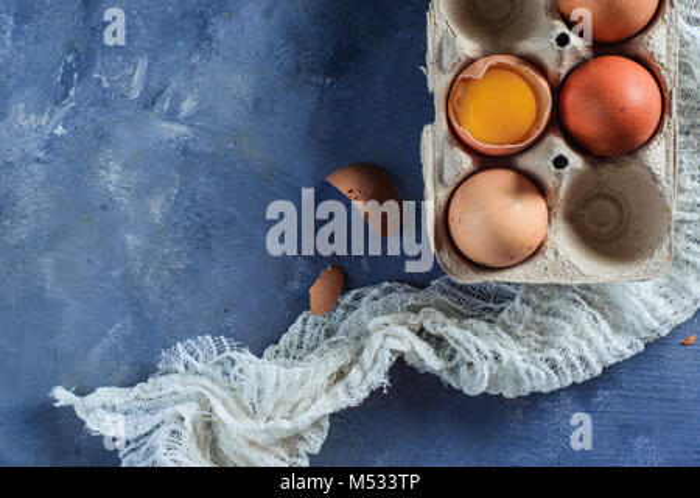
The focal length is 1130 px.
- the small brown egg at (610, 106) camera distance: 0.47m
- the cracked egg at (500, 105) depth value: 0.48m
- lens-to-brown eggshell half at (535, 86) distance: 0.48m
